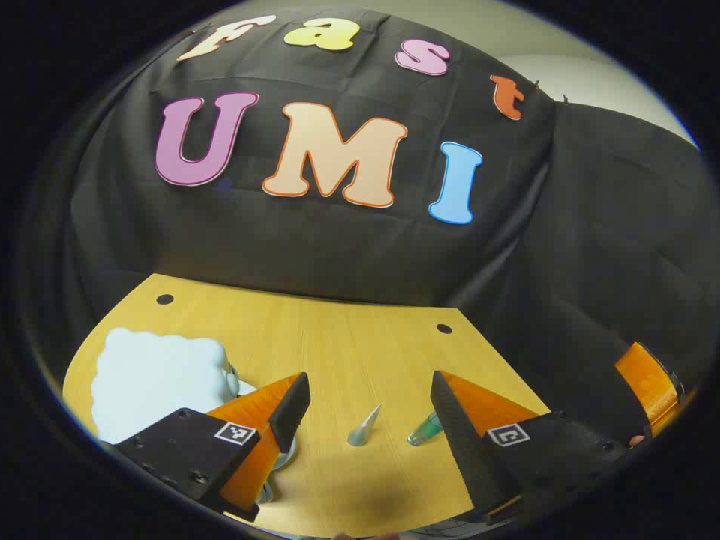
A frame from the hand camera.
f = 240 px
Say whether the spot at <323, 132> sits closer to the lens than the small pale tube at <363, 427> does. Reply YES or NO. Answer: NO
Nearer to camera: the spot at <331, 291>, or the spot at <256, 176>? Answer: The nearer one is the spot at <256, 176>.
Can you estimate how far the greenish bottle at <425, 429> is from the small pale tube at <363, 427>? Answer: My estimate is 9.8 cm.
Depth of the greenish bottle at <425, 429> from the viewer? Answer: About 26.8 cm from the camera.
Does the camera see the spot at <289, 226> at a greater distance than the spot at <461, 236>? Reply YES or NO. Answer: NO
